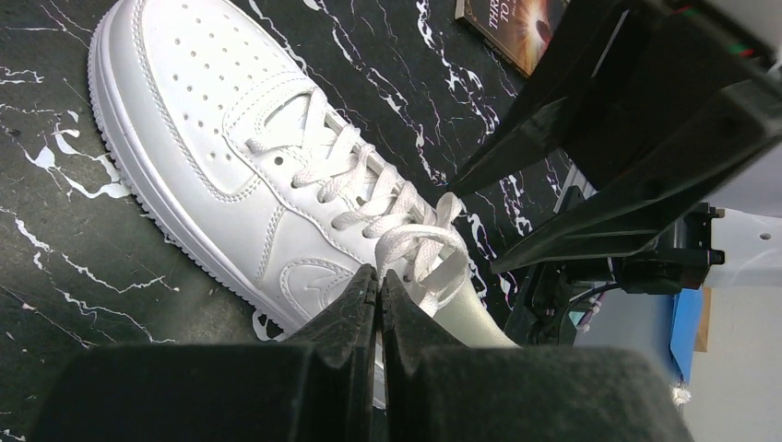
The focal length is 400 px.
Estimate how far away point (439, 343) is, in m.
0.079
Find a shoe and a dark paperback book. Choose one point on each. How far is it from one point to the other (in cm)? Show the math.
Shoe: pixel (259, 180), depth ≈ 18.0 cm
Dark paperback book: pixel (514, 23), depth ≈ 45.3 cm
Offset across the image ≈ 29.4 cm
Depth offset = 45.3 - 18.0 = 27.3 cm
Straight-line distance = √(offset across the image² + depth offset²) = √(29.4² + 27.3²) = 40.1 cm
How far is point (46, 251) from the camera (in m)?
0.177
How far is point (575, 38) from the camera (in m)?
0.173
